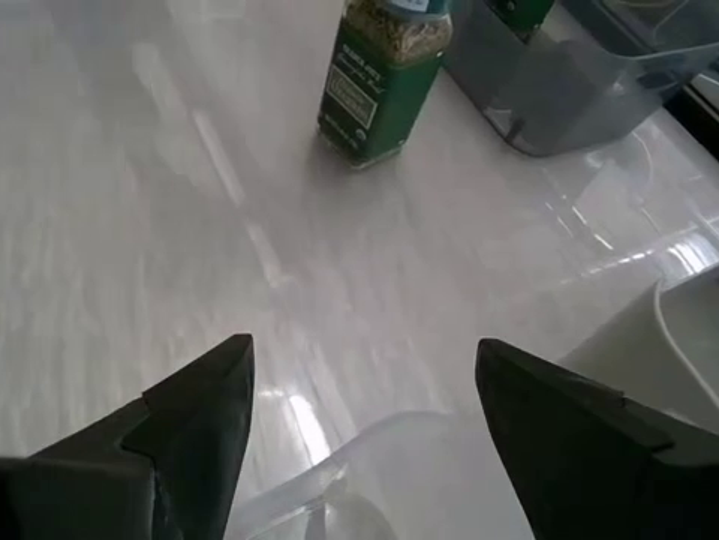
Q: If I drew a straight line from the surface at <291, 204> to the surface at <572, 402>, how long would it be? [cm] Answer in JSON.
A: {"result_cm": 20.6}
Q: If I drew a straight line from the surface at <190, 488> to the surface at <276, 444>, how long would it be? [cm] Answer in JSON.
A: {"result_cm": 13.3}
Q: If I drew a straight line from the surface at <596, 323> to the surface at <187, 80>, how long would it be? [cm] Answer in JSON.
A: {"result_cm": 27.7}
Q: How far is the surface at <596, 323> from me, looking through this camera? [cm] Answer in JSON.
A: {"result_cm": 27.4}
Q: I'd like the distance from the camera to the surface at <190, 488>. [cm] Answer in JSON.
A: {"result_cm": 6.8}
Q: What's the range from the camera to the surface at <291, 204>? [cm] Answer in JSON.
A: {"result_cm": 26.3}
